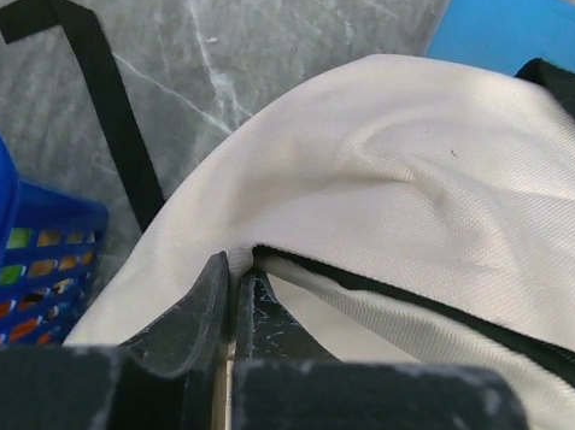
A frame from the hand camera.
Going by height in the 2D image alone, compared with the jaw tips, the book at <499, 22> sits higher.
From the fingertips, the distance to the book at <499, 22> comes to 28.7 centimeters.
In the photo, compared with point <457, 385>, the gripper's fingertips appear higher.
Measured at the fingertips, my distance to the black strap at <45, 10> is 31.1 centimeters.
